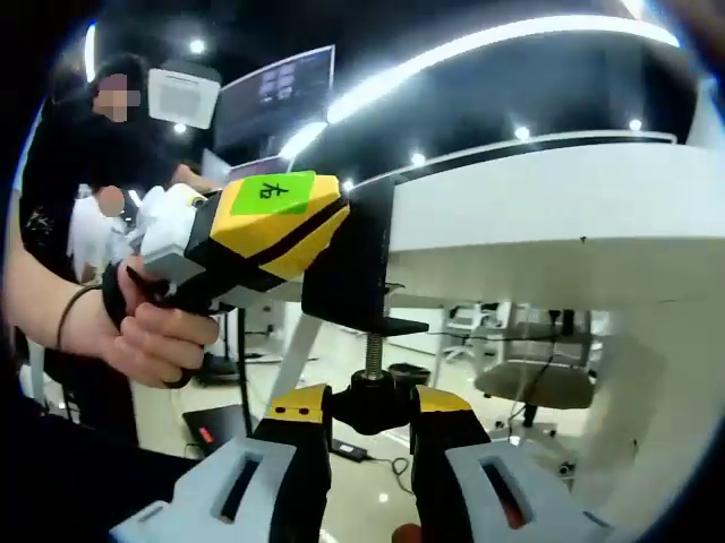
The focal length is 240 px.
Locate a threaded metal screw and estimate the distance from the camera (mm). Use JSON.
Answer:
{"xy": [372, 361], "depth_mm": 96}

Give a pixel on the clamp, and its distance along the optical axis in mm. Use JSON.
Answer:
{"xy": [347, 277], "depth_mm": 83}

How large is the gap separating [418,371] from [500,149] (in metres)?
2.876

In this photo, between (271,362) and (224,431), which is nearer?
(224,431)

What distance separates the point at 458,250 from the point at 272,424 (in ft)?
0.276

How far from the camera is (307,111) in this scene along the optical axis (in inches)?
25.98

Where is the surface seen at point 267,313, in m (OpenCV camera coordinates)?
(-0.934, 0.374, 1.941)

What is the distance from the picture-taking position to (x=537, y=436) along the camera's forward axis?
0.679 meters

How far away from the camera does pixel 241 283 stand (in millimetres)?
104

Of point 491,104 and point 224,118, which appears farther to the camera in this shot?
point 491,104

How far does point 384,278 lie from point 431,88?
285.6cm

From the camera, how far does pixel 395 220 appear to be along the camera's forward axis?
0.248ft

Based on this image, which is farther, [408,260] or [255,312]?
[255,312]

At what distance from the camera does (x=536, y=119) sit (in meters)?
1.923

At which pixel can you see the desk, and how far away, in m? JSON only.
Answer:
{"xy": [544, 215], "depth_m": 0.043}

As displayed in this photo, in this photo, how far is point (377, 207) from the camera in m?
0.078

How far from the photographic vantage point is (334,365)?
2.131m

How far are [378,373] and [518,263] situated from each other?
7.0 centimetres

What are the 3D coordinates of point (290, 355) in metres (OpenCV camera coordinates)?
(-0.208, 0.211, 0.547)

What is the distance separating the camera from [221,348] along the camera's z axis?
4.816 feet
